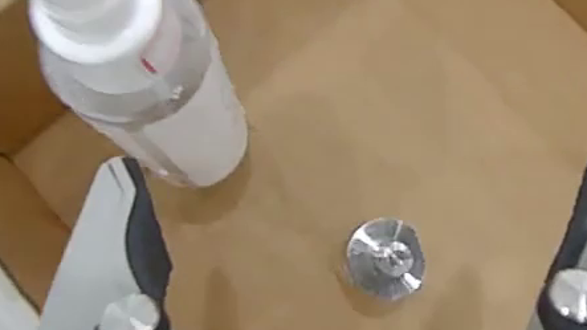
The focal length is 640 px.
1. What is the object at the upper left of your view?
It is a clear bottle with a white top and a pale label.
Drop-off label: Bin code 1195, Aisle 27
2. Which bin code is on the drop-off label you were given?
The bin code on the label is 1195.
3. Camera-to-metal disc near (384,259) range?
Around 221 millimetres.
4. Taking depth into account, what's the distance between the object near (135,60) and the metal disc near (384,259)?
Around 117 millimetres.
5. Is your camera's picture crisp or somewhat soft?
The picture is somewhat soft, with fine details blurred.
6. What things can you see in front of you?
A bottle, a shiny silver disc, a cardboard-brown surface and gripper fingers.
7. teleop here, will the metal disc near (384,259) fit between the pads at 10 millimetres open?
No.
